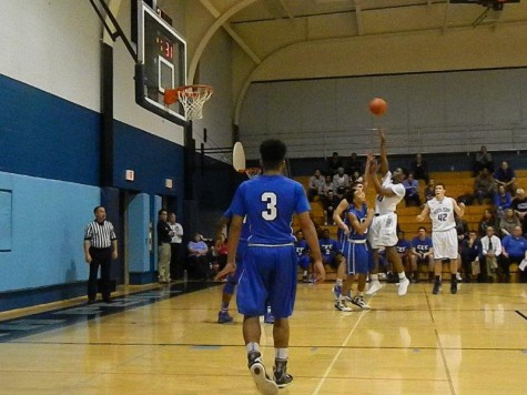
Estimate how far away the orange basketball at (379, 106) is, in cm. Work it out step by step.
Endpoints: (369, 106), (387, 106)
Physical size ≈ 27.0 cm
Size in pixels = 387 − 369 = 18 px
Focal length ≈ 660 px
Depth = focal length × physical size / size in pixels = 660 × 27.0 / 18 = 990.0 cm
